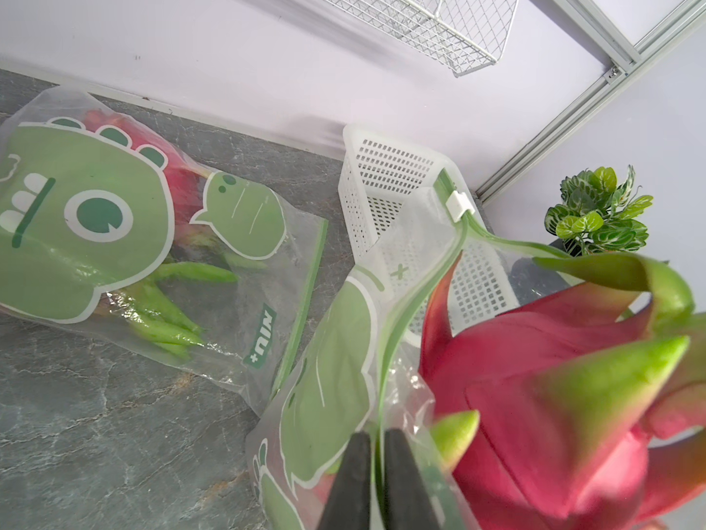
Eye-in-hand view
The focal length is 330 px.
The distance between the lens and the spot at pixel <187, 370> is 32.9 centimetres.
The z-distance from the camera to the spot at pixel <123, 304> is 28.7 centimetres.
In this image, the depth of the spot at pixel <325, 204> is roughly 56.7 centimetres.
From the lens, the spot at pixel <226, 484> is about 32.4 centimetres away.
